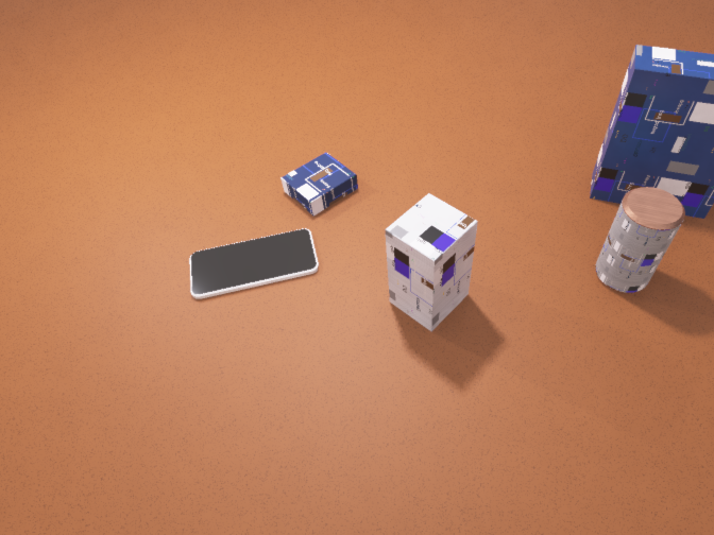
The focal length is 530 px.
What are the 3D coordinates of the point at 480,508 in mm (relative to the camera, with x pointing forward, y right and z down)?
(492, 117, 229)

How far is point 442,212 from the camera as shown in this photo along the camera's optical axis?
559 millimetres

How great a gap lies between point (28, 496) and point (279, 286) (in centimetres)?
32.9

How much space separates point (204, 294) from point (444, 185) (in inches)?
14.52

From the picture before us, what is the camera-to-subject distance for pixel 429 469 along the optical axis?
520 mm

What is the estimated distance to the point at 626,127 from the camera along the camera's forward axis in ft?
2.08

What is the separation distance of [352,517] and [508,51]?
2.868ft

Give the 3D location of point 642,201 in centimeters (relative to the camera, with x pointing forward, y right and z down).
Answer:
(55.8, 31.4, -7.3)

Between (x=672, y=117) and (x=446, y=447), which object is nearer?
(x=446, y=447)

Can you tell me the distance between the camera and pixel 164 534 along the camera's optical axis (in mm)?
509

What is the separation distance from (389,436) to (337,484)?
0.227 feet

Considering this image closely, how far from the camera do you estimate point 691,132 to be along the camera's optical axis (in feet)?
2.00

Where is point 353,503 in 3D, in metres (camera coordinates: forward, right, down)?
(0.508, -0.003, 0.226)

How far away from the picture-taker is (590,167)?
2.549 ft

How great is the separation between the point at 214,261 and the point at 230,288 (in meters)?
0.05

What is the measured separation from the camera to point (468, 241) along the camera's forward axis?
0.56 metres

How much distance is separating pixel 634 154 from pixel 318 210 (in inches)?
16.97

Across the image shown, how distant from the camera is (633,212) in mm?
549

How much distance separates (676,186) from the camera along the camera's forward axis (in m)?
0.67
